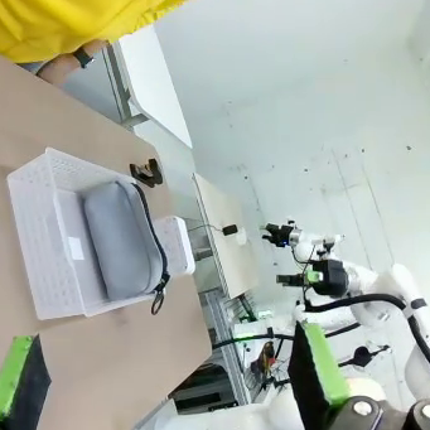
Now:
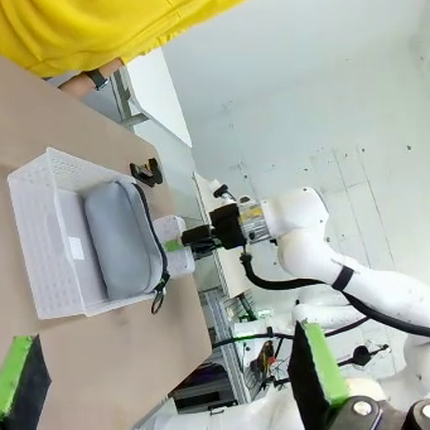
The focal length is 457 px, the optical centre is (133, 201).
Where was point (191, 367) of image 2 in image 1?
[191, 368]
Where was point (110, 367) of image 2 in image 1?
[110, 368]
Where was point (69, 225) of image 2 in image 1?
[69, 225]
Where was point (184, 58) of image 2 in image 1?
[184, 59]
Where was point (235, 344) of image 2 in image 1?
[235, 345]
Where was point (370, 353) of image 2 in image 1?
[370, 354]
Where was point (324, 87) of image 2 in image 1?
[324, 88]
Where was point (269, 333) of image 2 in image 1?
[269, 334]
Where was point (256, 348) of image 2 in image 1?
[257, 349]
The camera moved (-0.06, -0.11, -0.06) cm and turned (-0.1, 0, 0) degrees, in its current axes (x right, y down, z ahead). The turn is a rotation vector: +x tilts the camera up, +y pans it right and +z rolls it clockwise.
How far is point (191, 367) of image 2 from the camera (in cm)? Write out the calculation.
In image 1: (191, 368)
Lens distortion: too large to triangulate
Depth ≈ 96.9 cm
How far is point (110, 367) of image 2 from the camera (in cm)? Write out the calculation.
In image 1: (110, 368)
Lens distortion: too large to triangulate
Depth ≈ 66.6 cm
